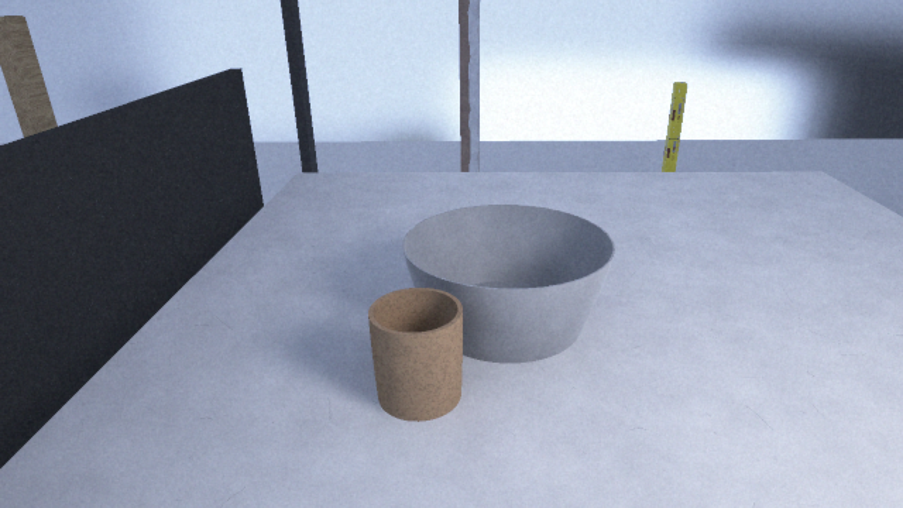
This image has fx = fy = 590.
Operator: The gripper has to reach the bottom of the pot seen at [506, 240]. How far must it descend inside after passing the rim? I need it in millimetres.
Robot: 95
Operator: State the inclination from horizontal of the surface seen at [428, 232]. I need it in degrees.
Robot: 79
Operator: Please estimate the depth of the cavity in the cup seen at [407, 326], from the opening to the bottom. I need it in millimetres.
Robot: 87
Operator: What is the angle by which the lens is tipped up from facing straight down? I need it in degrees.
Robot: 65
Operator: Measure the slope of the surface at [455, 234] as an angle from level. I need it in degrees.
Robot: 76
